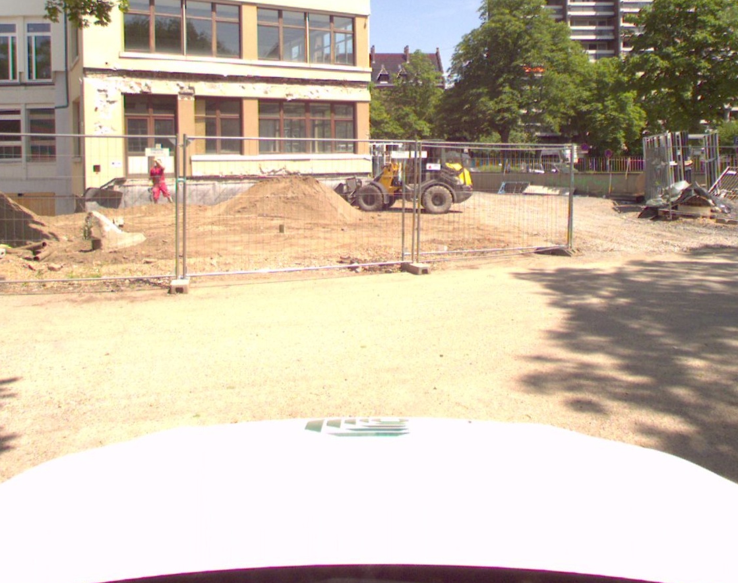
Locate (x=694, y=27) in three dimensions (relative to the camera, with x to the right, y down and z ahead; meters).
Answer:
(16.13, -12.86, 30.42)

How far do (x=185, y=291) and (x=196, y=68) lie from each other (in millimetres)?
20703

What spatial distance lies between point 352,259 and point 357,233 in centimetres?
475

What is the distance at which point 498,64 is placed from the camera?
3794 cm

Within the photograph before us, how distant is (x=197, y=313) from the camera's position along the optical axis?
7.18 metres

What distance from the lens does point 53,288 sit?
27.7ft

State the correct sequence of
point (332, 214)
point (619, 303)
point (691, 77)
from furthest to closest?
point (691, 77)
point (332, 214)
point (619, 303)

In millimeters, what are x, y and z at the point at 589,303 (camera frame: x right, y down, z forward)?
(2545, 95, 7601)

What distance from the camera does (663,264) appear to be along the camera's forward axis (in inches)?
414

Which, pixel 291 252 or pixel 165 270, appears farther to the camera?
pixel 291 252

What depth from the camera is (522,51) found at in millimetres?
42166

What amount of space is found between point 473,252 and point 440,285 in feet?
10.3

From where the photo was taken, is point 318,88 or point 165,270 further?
point 318,88

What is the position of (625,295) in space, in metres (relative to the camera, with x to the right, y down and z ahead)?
(3.11, 0.01, 8.01)

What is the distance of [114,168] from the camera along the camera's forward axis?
2525 centimetres

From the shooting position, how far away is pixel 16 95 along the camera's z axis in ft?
95.6

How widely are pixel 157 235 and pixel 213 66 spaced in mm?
14075

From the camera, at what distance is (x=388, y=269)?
9915mm

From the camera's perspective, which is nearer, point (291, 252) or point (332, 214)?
point (291, 252)

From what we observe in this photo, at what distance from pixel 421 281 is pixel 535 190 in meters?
25.9

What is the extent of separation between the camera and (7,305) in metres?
7.44

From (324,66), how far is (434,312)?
24512 millimetres

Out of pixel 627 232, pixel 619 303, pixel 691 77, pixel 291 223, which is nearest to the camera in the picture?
pixel 619 303
